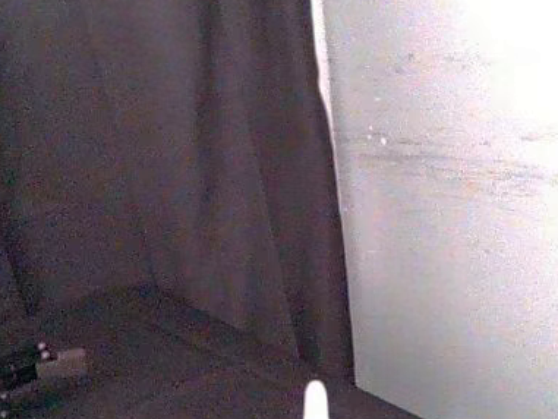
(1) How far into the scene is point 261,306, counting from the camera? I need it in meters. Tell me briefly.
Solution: The estimated depth of point 261,306 from the camera is 0.950 m.
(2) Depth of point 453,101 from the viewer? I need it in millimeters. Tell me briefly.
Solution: Point 453,101 lies at roughly 735 mm from the camera.
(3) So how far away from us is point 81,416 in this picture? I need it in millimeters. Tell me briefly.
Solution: Relative to the camera, point 81,416 sits at a depth of 560 mm.
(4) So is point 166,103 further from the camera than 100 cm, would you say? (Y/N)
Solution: N.
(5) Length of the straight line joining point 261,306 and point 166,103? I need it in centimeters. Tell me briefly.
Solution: The distance of point 261,306 from point 166,103 is about 36.0 cm.
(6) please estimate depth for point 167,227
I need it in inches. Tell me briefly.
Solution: The distance from the camera to point 167,227 is 35.0 in.
